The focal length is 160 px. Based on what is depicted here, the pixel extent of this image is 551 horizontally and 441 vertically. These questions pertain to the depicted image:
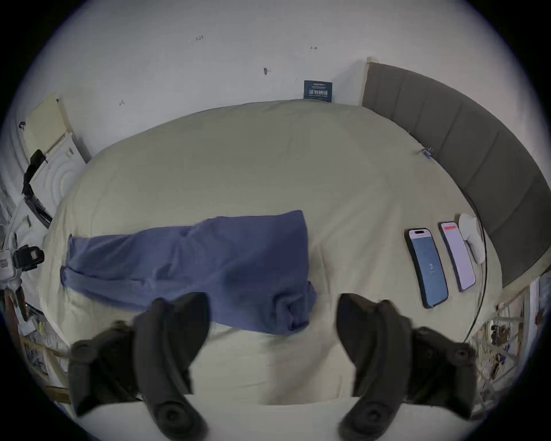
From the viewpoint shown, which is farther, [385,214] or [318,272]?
[385,214]

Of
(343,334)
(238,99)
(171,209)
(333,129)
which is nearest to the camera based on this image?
(343,334)

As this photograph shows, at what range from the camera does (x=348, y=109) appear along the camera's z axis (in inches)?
24.49

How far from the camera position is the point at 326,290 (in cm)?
20.0

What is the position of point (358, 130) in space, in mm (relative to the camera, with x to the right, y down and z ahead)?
(279, -305, 454)

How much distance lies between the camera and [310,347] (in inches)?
6.28

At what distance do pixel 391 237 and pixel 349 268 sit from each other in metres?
0.103

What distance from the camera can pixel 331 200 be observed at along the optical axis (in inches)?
11.22

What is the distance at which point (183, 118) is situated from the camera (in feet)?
2.339

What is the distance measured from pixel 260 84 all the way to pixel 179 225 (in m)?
0.901

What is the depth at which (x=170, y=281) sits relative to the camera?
7.66 inches

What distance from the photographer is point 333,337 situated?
0.539ft

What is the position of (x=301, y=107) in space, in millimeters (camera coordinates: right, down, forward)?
(120, -523, 629)

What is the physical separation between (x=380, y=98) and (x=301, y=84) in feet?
1.475

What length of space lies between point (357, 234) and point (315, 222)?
0.072m

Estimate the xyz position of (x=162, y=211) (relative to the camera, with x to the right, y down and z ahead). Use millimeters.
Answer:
(-235, -20, 286)

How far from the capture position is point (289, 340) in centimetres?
16.7

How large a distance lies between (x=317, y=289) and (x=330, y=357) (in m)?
0.094

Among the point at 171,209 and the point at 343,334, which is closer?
the point at 343,334

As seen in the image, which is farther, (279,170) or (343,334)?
(279,170)

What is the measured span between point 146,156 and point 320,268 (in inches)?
26.39

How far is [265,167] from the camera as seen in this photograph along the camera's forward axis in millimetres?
346

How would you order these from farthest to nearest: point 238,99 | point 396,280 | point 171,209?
point 238,99 > point 171,209 > point 396,280
